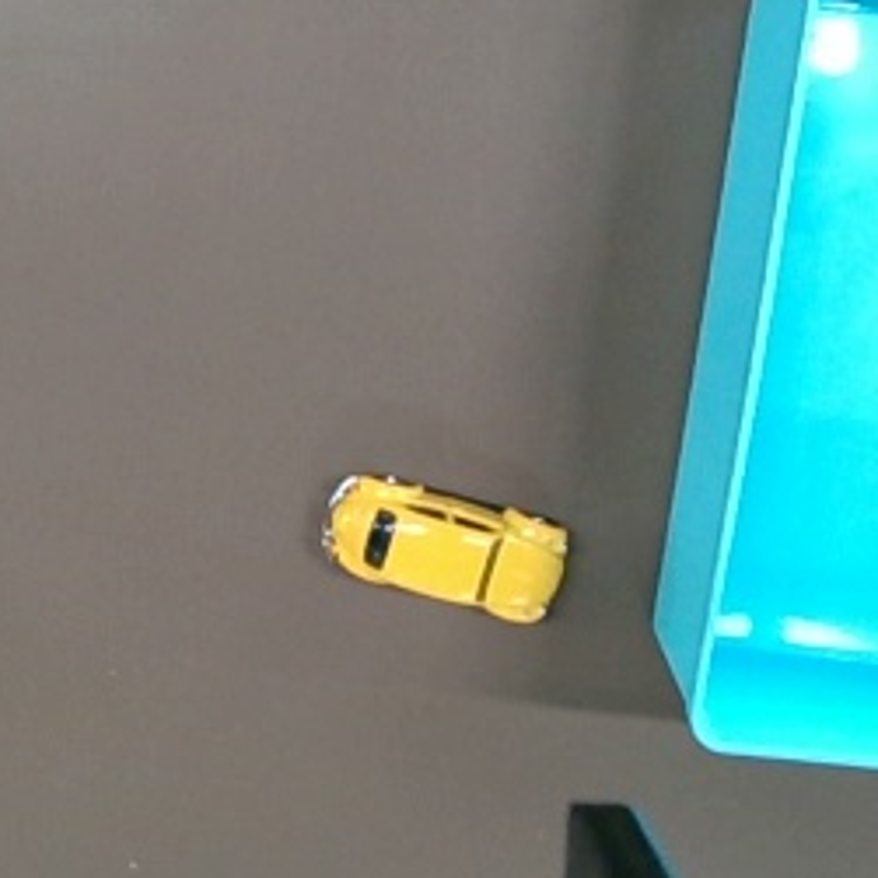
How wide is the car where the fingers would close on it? 46 mm
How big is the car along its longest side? 110 mm
